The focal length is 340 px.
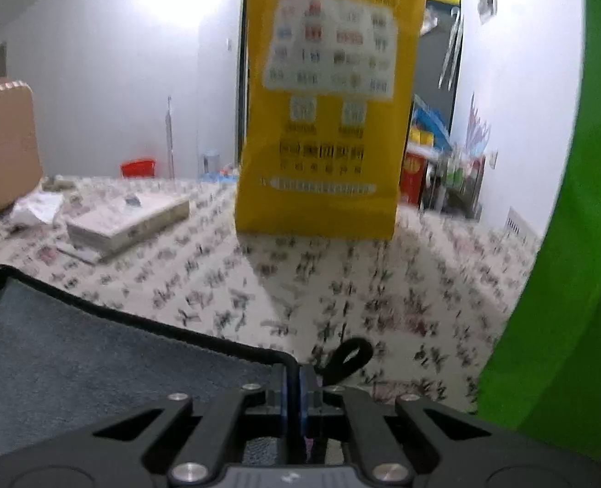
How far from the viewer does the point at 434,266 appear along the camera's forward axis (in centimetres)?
34.3

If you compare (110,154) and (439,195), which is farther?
(110,154)

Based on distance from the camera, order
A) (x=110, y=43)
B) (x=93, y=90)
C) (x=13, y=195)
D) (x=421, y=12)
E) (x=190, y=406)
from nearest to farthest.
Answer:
(x=190, y=406) < (x=421, y=12) < (x=13, y=195) < (x=110, y=43) < (x=93, y=90)

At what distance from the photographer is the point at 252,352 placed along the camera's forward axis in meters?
0.206

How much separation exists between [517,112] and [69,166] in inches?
144.12

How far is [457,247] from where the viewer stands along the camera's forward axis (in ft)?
1.294

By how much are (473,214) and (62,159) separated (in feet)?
11.888

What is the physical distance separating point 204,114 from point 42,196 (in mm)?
2479

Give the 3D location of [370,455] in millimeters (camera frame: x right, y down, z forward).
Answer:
(14, 41, 56)

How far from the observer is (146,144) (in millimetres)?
2688

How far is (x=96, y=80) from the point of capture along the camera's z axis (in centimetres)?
247.2

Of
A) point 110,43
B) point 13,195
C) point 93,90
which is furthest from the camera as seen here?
point 93,90

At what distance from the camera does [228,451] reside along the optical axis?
0.199 ft

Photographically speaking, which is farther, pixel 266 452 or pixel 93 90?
pixel 93 90

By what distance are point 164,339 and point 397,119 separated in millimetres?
288

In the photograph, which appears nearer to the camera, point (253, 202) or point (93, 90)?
point (253, 202)

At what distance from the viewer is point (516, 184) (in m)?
1.224

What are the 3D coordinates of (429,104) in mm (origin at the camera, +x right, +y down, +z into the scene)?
(1073, -1200, 2561)

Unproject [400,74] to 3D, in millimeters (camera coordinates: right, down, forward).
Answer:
(97, -168, 294)

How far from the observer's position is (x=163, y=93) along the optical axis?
8.149 feet

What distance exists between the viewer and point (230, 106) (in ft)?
10.335

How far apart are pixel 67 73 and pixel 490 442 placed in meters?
3.782

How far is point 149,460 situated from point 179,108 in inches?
114.32
